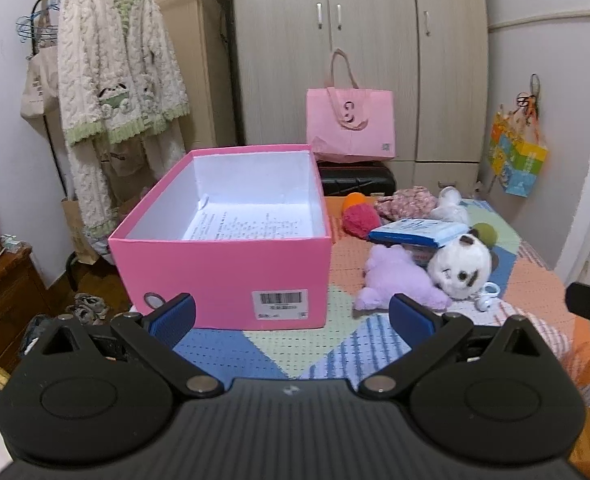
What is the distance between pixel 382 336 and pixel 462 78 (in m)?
1.210

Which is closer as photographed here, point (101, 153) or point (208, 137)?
point (101, 153)

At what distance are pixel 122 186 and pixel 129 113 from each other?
0.633 meters

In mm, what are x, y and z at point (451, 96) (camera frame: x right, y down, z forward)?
(661, -589, 1041)

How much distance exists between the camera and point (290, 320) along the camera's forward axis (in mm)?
295

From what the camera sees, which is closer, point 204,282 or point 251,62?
point 204,282

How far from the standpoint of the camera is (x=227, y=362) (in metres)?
0.268

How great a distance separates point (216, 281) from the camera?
0.263m

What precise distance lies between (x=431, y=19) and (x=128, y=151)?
4.778ft

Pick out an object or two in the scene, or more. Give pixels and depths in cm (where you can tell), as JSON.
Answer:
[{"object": "cream knitted cardigan", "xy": [118, 68], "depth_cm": 75.1}, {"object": "pink box", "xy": [221, 275], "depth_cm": 25.8}, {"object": "desk", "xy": [245, 352], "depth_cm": 27.9}, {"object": "canvas tote", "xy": [39, 82]}]

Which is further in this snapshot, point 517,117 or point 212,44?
point 212,44

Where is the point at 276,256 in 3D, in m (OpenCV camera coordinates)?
(-0.015, 0.014, 0.249)

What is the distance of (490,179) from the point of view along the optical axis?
3.735 ft

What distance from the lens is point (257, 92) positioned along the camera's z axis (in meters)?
1.060

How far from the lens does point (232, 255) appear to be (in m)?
0.247

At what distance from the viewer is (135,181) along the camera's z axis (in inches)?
52.96

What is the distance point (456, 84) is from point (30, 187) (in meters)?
1.970

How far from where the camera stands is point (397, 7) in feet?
2.812
